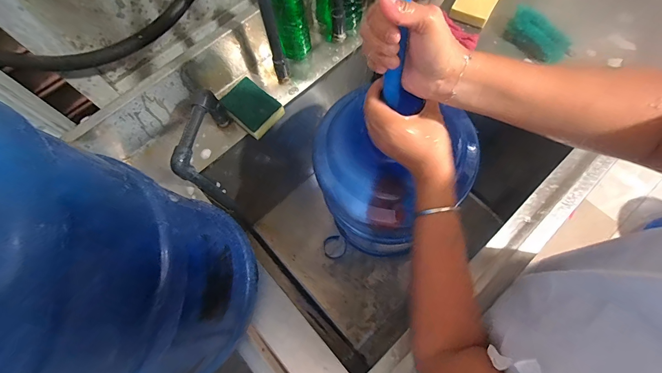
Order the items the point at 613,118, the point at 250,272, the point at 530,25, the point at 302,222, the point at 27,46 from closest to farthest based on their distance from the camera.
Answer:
the point at 613,118
the point at 250,272
the point at 27,46
the point at 530,25
the point at 302,222

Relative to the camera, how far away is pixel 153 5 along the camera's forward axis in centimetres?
57.5

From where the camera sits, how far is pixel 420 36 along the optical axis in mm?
289

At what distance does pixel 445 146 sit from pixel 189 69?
1.473 ft

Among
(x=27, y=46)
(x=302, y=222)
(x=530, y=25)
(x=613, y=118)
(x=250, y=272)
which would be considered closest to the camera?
(x=613, y=118)

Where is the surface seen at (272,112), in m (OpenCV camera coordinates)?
(-0.107, -0.136, 0.583)

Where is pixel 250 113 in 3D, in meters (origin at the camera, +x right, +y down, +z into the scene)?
(-0.146, -0.133, 0.573)

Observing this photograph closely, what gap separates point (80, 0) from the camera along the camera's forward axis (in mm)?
503

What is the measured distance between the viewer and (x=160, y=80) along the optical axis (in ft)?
1.744

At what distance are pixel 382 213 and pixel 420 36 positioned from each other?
24.8 cm

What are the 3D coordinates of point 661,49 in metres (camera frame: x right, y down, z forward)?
(0.655, -0.272, 0.628)

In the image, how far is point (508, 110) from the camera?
320 mm

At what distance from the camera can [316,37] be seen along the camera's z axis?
0.694 m

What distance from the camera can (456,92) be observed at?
12.54 inches

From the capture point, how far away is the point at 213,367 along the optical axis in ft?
1.369

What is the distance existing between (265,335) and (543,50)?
712 mm

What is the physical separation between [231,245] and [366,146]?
0.232 metres

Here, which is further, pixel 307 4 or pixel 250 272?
pixel 307 4

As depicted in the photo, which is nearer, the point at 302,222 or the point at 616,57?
the point at 616,57

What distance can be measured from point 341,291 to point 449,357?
524 mm

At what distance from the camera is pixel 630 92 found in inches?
11.57

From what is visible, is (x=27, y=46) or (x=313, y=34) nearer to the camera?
(x=27, y=46)

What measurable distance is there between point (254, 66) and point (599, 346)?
0.649 m
